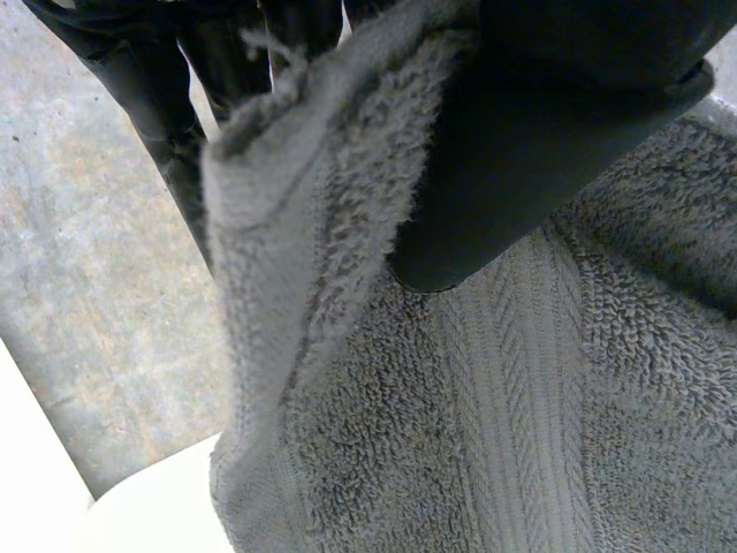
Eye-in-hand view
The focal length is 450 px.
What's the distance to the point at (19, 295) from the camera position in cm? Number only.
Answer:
58.0
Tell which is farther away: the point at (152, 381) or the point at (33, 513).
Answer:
point at (152, 381)
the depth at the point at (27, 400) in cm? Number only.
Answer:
57.6
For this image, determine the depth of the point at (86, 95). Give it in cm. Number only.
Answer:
57.8
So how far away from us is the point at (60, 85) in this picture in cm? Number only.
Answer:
57.0
